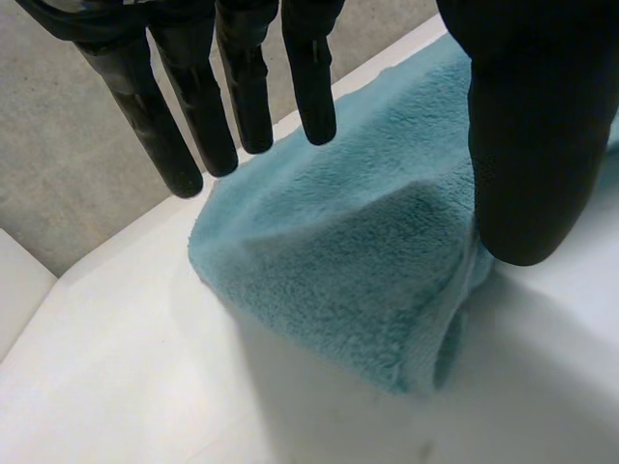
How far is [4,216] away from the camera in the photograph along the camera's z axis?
560mm

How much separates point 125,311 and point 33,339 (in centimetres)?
15.7

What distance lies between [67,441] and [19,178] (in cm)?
47.1

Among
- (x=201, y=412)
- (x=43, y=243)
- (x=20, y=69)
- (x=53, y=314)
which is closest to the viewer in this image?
(x=201, y=412)

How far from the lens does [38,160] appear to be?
0.554 m

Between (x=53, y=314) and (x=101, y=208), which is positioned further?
(x=101, y=208)

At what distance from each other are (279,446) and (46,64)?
604 mm

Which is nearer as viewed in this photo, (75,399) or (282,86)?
(75,399)

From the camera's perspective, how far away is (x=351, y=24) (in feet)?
2.080

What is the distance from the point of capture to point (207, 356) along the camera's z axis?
23.1 cm

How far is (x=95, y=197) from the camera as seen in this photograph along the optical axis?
1.947ft

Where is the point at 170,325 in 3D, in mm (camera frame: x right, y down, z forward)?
(-105, 68, 284)

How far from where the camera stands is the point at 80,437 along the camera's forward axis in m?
0.232

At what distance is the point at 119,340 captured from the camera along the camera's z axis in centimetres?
30.6

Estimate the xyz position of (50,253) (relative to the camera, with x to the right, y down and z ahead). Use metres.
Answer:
(-0.411, 0.029, 0.596)

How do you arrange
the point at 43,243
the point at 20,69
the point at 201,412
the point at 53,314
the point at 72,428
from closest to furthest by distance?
the point at 201,412, the point at 72,428, the point at 53,314, the point at 20,69, the point at 43,243

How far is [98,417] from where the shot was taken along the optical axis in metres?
0.239

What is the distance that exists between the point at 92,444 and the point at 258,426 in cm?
12.1

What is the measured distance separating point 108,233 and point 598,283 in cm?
64.4

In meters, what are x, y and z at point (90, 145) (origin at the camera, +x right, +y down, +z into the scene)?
(-0.332, -0.136, 0.569)

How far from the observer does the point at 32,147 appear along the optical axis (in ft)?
1.793

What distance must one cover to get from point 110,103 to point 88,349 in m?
0.394

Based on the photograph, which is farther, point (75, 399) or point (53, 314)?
point (53, 314)
